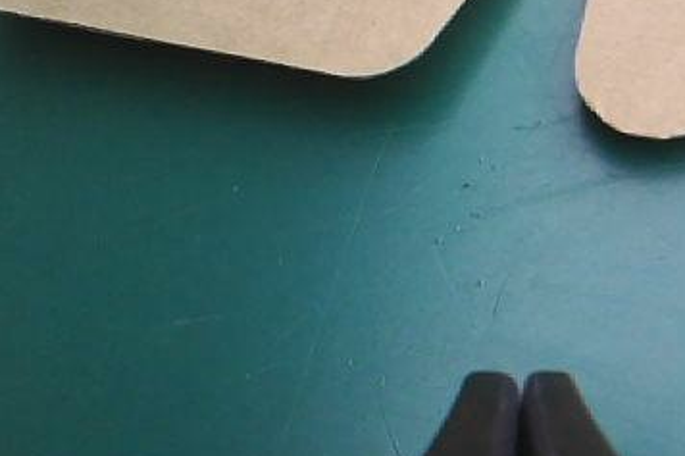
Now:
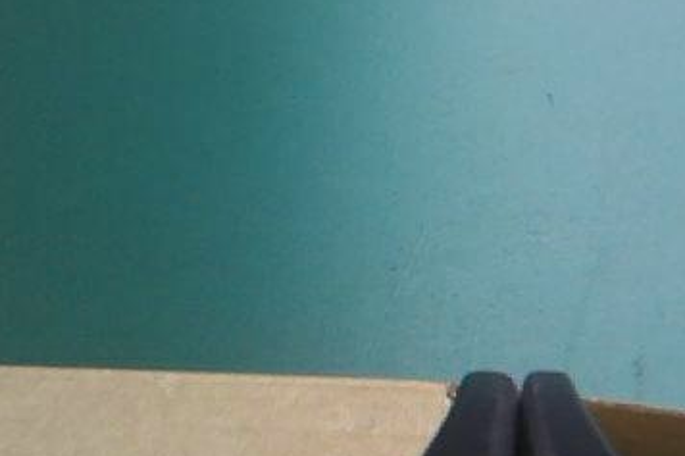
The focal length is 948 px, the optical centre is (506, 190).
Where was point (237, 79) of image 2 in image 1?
out of view
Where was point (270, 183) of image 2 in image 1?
out of view
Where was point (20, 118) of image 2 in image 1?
out of view
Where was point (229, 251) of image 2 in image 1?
out of view
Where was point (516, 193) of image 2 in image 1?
out of view
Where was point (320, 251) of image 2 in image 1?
out of view
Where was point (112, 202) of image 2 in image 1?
out of view
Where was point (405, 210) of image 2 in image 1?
out of view
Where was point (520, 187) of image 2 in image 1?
out of view
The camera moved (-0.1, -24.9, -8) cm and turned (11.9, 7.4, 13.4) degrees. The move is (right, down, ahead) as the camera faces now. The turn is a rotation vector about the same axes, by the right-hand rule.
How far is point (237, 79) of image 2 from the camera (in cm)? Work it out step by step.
Match in image 1: out of view, so can't triangulate
Depth: about 49.5 cm
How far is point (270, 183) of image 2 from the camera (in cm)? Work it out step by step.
Match in image 1: out of view, so can't triangulate
Depth: about 46.5 cm
